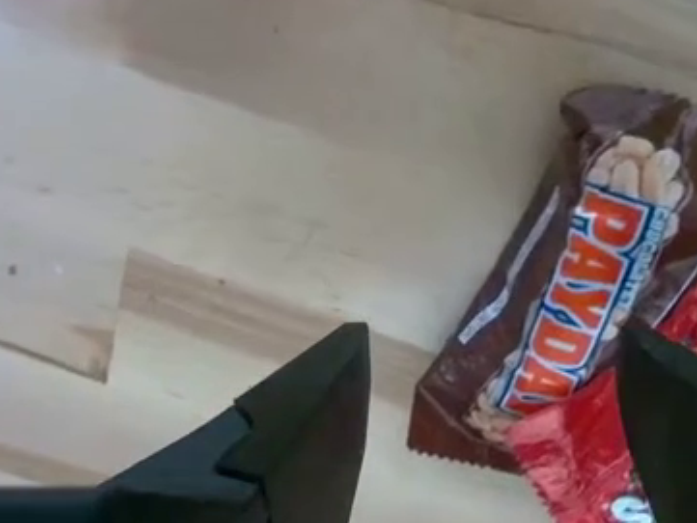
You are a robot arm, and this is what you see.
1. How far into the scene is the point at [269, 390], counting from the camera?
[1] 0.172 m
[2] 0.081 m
2
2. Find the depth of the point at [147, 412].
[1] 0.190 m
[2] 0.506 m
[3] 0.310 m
1
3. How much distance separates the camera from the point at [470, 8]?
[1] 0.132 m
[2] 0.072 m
1
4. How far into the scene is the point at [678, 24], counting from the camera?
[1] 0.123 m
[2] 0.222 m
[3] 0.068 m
1
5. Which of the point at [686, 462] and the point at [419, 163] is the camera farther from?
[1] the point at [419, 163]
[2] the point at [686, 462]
1
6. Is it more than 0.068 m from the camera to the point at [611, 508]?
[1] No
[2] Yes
2
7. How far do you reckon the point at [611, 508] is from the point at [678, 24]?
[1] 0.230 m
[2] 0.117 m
2
